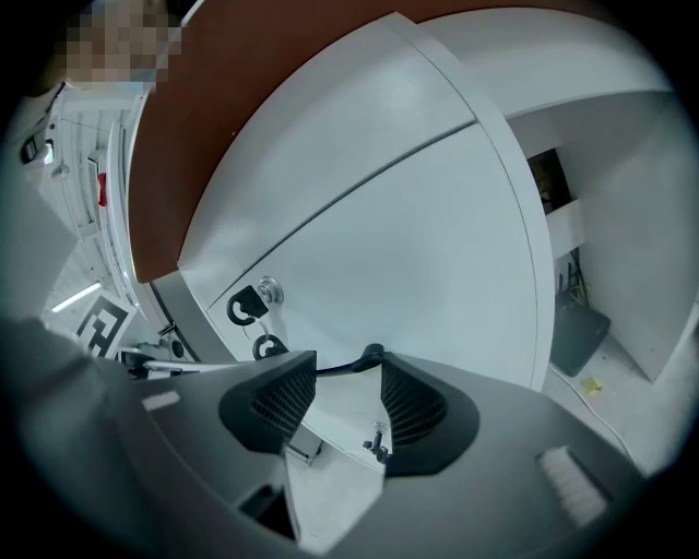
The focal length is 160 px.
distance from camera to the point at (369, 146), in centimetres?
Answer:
6.4
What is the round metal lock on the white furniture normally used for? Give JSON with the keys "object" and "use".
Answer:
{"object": "round metal lock", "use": "keeping the furniture shut so that only someone with the key can open it"}
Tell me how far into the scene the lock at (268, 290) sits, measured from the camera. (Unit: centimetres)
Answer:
10.9
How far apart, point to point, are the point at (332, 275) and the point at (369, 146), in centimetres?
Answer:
6.8
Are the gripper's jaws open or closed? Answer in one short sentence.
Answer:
The gripper's jaws are open, with a gap between them.
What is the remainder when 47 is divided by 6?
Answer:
The remainder is 5.
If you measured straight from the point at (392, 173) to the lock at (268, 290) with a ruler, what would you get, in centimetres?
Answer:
10.4
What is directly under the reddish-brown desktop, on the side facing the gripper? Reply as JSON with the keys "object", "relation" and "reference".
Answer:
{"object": "white drawer front", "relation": "under", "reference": "reddish-brown desktop"}
